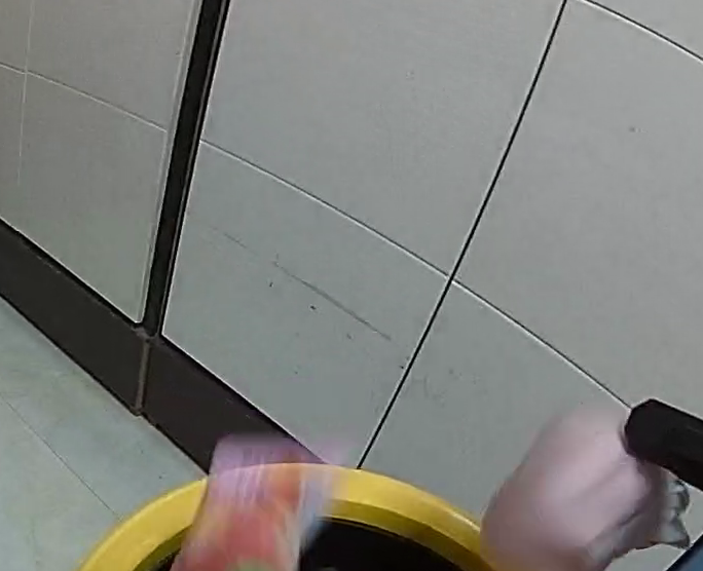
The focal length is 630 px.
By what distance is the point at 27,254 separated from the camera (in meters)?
1.080

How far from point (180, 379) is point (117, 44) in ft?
1.693

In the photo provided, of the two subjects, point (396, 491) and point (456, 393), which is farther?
point (456, 393)

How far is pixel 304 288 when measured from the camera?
757 mm

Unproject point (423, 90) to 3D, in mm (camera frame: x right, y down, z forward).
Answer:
(78, -196, 612)

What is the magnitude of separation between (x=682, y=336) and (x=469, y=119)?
278 mm

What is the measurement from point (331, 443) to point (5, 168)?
795 mm

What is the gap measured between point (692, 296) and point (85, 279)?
0.894m

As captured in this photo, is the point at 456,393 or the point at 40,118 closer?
the point at 456,393

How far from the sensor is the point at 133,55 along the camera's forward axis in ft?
2.616

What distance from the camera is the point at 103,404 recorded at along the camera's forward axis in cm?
103.3

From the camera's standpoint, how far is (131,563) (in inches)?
9.16

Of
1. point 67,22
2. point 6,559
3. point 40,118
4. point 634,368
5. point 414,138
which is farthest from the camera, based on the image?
point 40,118

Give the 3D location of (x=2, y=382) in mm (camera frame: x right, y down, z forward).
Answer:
(-618, 154, 994)

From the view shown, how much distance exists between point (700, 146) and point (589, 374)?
245mm

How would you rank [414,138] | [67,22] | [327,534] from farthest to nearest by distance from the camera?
[67,22] → [414,138] → [327,534]

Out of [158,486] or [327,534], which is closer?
[327,534]

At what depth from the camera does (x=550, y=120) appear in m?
0.553

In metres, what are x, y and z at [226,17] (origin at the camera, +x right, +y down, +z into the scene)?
(-0.131, -0.329, 0.707)

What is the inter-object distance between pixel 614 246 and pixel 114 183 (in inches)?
27.06

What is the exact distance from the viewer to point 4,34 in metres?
0.941

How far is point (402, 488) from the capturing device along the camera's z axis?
32.7 centimetres

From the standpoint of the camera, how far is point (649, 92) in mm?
495
